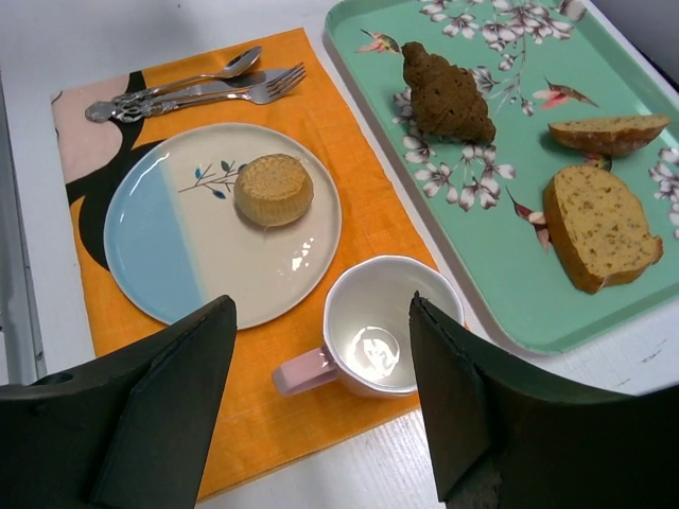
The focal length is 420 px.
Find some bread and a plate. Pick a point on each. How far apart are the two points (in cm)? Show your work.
Bread: pixel (605, 243), depth: about 36.0 cm
Plate: pixel (180, 246), depth: about 36.5 cm
Offset in the image plane: about 37.3 cm
Depth offset = 36.5 - 36.0 = 0.5 cm
Distance = sqrt(offset in the image plane^2 + depth offset^2) = sqrt(37.3^2 + 0.5^2) = 37.3 cm
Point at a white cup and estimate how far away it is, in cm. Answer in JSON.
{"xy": [366, 354], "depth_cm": 33.1}
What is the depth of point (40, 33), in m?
0.471
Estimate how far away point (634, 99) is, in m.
0.460
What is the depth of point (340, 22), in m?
0.491
